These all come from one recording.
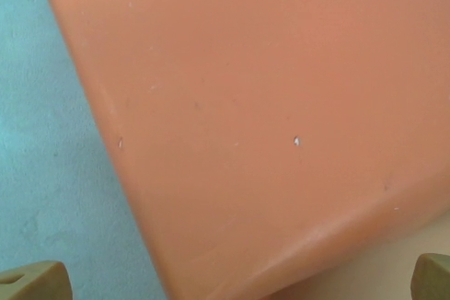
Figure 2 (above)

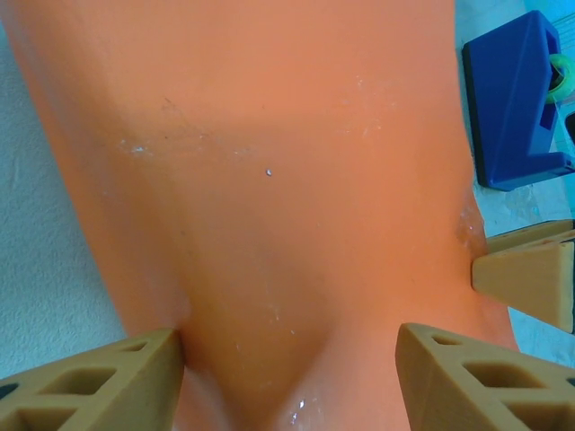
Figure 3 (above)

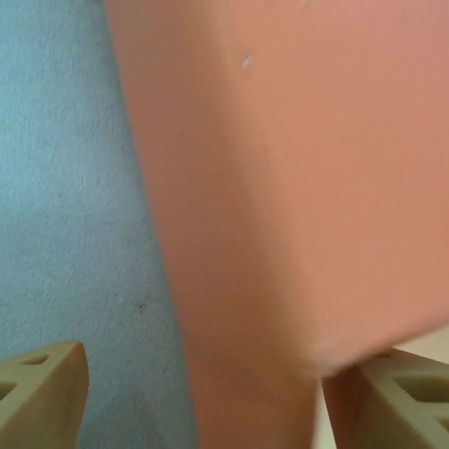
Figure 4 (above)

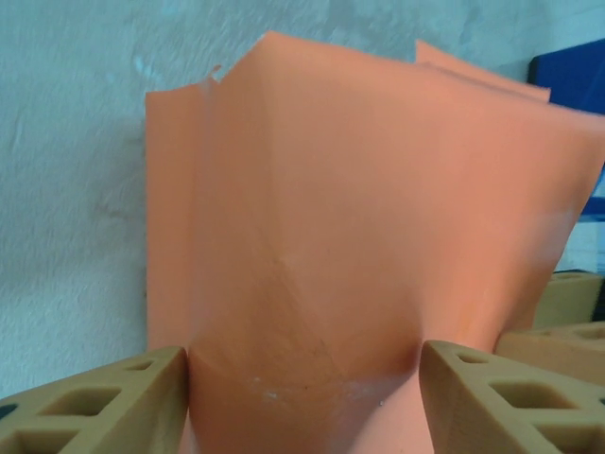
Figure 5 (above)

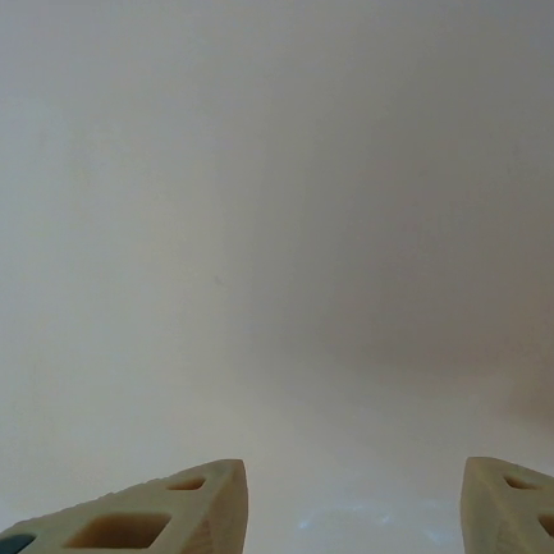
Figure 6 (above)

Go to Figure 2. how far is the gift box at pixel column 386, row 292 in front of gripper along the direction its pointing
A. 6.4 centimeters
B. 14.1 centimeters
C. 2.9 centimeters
C.
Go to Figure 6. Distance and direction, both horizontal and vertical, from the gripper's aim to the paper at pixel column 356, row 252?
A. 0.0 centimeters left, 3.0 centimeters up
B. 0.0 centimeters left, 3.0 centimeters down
A.
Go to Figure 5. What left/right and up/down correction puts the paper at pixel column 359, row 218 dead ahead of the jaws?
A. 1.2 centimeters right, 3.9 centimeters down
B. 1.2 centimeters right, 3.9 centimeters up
B.
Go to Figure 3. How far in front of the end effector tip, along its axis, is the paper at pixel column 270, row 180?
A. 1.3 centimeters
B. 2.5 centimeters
B.
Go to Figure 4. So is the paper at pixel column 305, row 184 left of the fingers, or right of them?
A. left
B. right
B.
